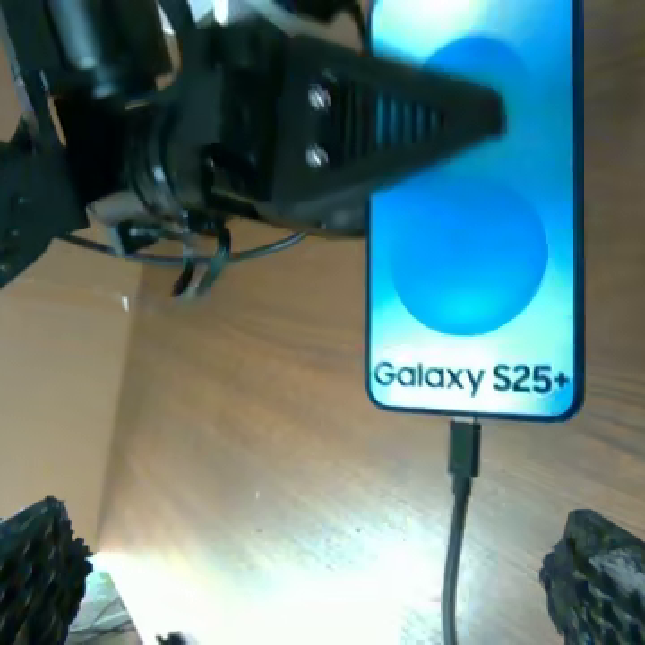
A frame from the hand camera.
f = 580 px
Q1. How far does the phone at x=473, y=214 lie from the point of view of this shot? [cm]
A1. Around 19.5cm

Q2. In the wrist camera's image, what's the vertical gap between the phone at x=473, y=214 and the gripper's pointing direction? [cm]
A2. Up: 2.3cm

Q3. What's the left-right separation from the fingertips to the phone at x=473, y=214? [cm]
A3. Right: 5.1cm

